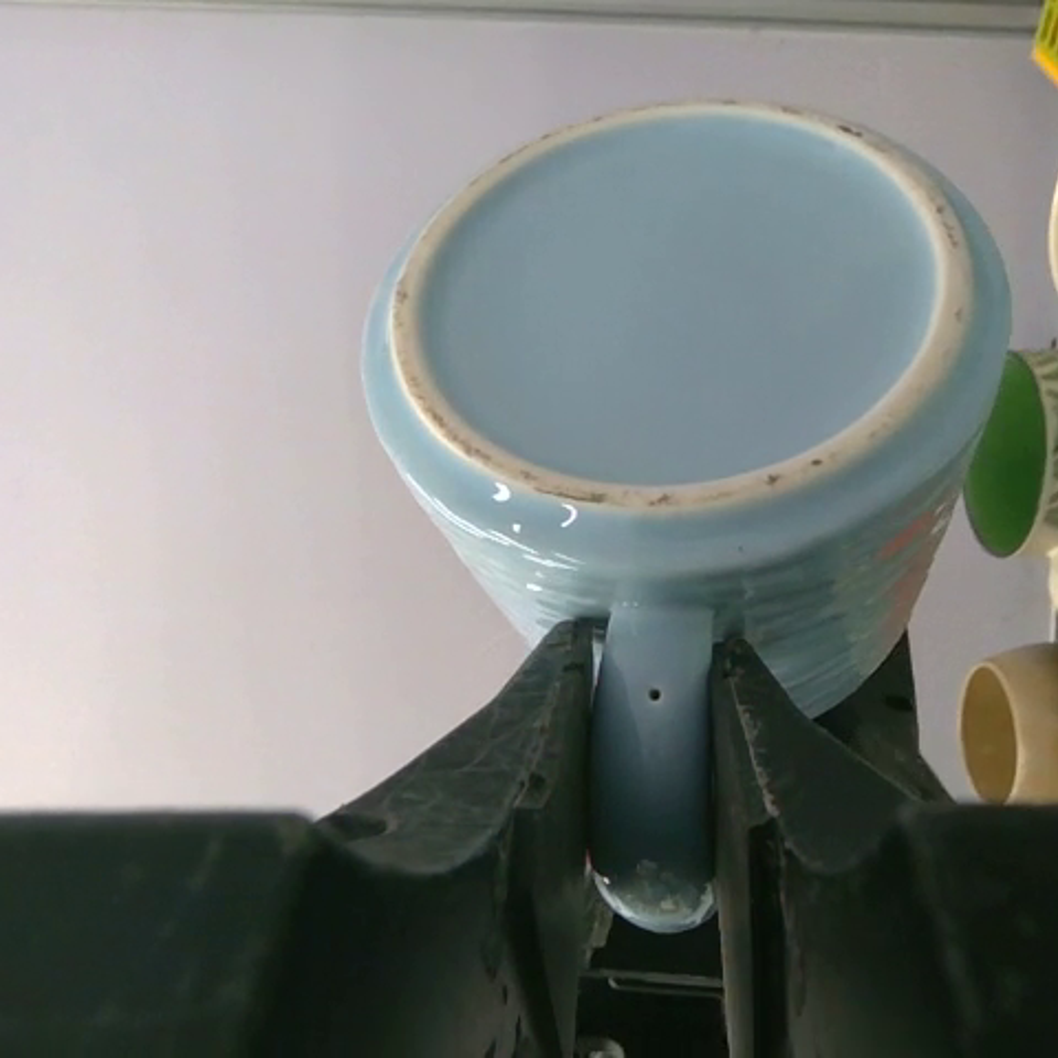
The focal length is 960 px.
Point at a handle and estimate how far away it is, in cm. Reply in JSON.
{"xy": [646, 843], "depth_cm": 12.3}
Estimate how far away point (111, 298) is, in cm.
66.2
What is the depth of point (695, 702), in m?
0.127
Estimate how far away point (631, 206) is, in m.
0.158
